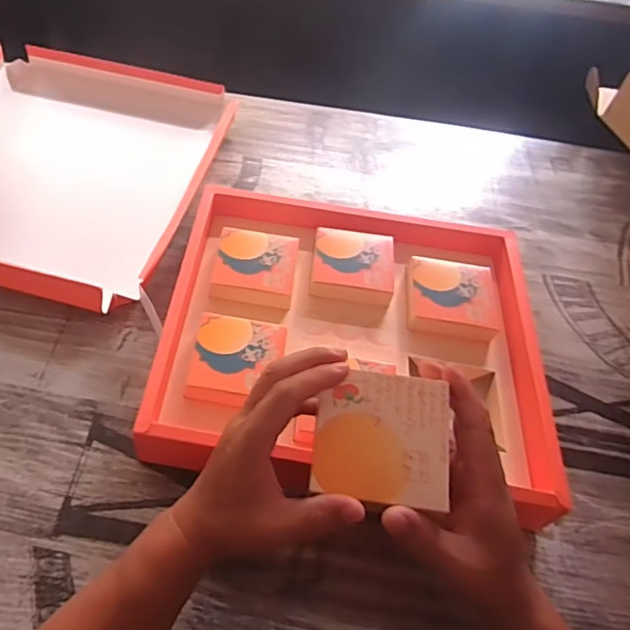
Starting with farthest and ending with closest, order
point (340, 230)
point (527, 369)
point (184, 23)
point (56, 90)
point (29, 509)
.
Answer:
point (184, 23) → point (56, 90) → point (340, 230) → point (527, 369) → point (29, 509)

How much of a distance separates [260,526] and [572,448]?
0.365 meters

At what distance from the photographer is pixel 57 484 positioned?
1.528 ft

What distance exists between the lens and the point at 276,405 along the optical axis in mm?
369

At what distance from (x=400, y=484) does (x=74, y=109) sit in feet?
2.300

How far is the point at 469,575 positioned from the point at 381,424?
0.103 meters

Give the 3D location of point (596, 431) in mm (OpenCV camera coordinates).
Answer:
(275, 116, 600)

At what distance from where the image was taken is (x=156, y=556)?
1.188 ft

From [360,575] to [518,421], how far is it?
0.685 ft

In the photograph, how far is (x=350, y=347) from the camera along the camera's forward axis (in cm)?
57.2

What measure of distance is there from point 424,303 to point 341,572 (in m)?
0.276

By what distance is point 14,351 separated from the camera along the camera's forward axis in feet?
1.760

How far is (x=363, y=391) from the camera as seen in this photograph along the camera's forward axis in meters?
0.385

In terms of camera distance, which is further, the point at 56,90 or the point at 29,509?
the point at 56,90

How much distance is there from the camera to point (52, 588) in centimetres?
42.0

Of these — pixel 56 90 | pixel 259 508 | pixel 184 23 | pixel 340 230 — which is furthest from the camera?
pixel 184 23

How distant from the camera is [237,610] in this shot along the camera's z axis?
43.8 cm

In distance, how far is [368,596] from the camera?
46.4cm

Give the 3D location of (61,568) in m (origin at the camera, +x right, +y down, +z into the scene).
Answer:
(-0.206, 0.206, 0.429)

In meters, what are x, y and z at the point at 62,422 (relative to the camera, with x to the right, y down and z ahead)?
(-0.240, 0.102, 0.502)

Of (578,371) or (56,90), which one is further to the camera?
(56,90)

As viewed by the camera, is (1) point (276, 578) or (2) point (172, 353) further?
(2) point (172, 353)

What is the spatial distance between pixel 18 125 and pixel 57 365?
39.7cm
